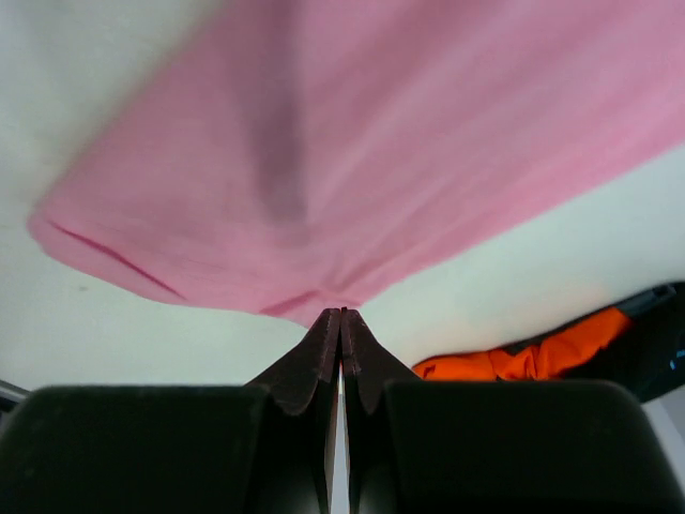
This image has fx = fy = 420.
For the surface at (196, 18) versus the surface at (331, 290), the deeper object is the surface at (331, 290).
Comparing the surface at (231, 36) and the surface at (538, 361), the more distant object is the surface at (538, 361).
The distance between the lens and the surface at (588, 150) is 19.5 cm.
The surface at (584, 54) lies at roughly 14.3 cm from the camera.
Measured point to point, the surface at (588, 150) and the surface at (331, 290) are 15.7 cm apart.
